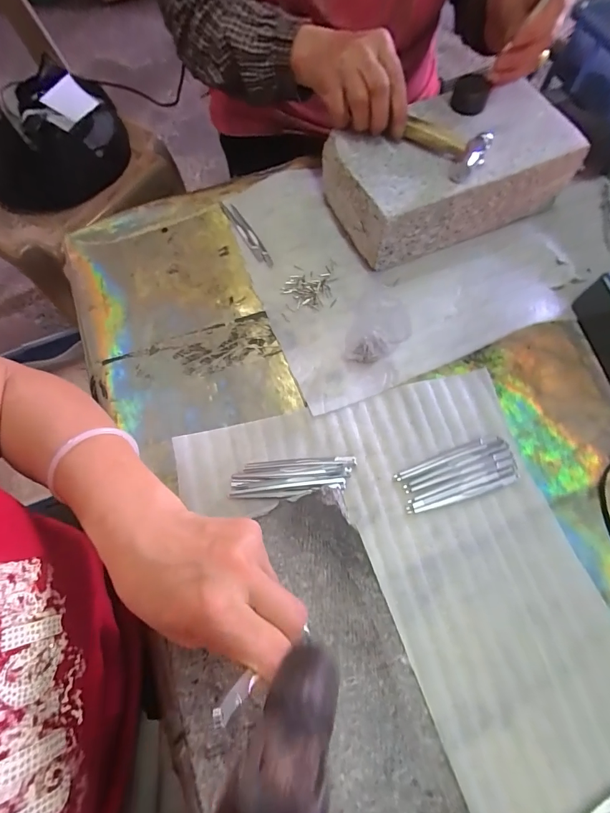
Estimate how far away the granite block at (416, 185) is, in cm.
42.2
